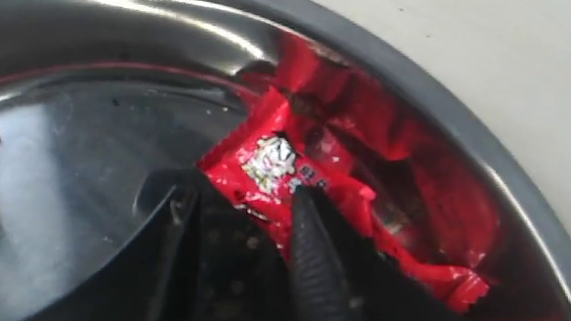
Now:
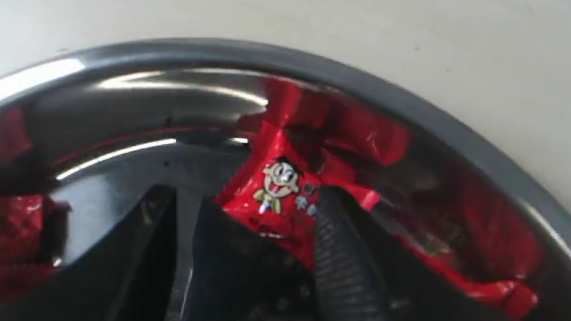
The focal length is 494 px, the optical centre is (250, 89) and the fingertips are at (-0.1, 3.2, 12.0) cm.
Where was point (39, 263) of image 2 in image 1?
out of view
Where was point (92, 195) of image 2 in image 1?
[27, 128]
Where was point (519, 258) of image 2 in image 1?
[482, 248]
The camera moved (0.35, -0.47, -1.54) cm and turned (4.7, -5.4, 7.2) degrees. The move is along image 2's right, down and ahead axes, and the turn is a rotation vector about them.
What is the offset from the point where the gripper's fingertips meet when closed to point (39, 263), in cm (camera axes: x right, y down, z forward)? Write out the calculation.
In image 1: out of view, so can't triangulate
Depth by eye: about 14.8 cm
Right of the camera = (x - centre x) * depth / focal length = (39 - 250) * 14.8 / 494 = -6.3 cm
Down from the camera = (y - centre y) * depth / focal length = (263 - 89) * 14.8 / 494 = 5.2 cm
From the fingertips = (right, down, depth) - fingertips = (-6.3, 5.2, 14.8) - (-0.1, 3.2, 12.0) = (-6.2, 2.0, 2.8) cm
Is that point where the fingertips would close? no
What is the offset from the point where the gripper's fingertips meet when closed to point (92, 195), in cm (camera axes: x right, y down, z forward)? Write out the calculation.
In image 1: (27, 128)
Lens distortion: small
Corrected for the turn = (27, 128) rotated by (-4.7, 5.4, -7.2) degrees = (87, 191)
Shift in x = 87 - 92 = -5 px, too small to triangulate
Depth by eye: about 15.9 cm
Right of the camera = (x - centre x) * depth / focal length = (92 - 250) * 15.9 / 494 = -5.1 cm
Down from the camera = (y - centre y) * depth / focal length = (195 - 89) * 15.9 / 494 = 3.4 cm
From the fingertips = (right, down, depth) - fingertips = (-5.1, 3.4, 15.9) - (-0.1, 3.2, 12.0) = (-5.0, 0.2, 3.9) cm
Is that point where the fingertips would close? no
